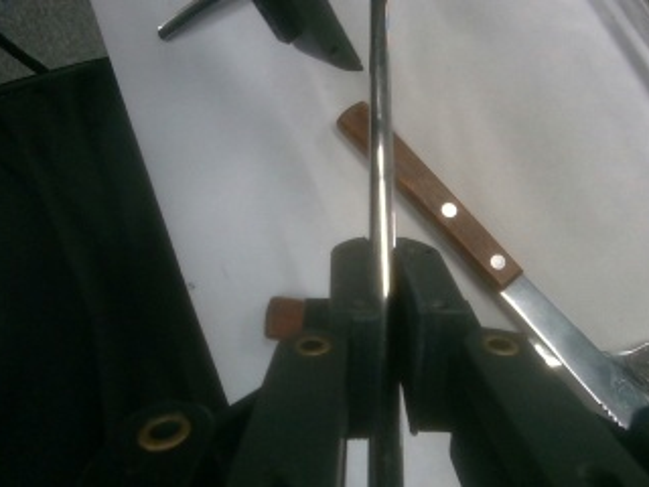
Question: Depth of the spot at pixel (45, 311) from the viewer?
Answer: 8.3in

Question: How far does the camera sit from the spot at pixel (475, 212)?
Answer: 7.2in

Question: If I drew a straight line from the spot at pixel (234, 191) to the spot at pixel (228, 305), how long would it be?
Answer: 1.9in

